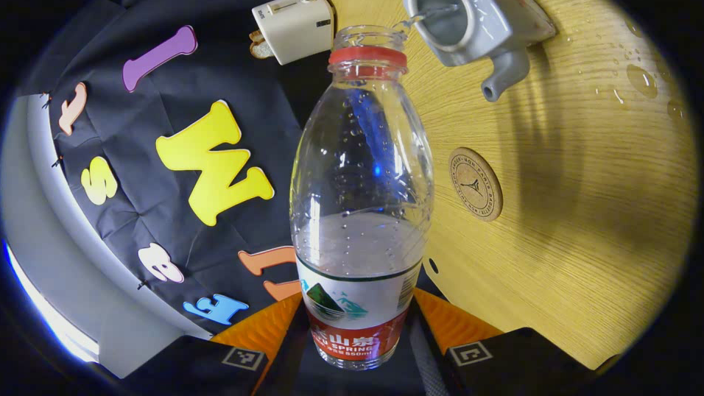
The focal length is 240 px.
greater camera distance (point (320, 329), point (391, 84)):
point (320, 329)
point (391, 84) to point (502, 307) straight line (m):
0.407
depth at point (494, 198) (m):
0.231
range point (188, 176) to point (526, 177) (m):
0.822
